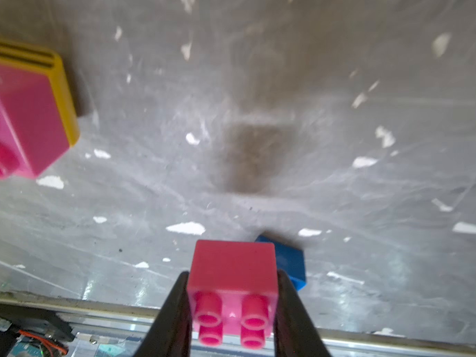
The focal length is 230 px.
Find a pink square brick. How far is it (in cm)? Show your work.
Position in the image: (231, 285)
Edges: (187, 292), (277, 296)
Size in the image = √((277 - 187)² + (296 - 292)²) = 90 px
Actual size ≈ 3.1 cm
Distance from the camera = focal length × actual size / size in the image = 230 × 3.1 / 90 = 7.9 cm
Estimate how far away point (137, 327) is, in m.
0.272
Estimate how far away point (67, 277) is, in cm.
23.1
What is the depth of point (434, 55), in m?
0.081
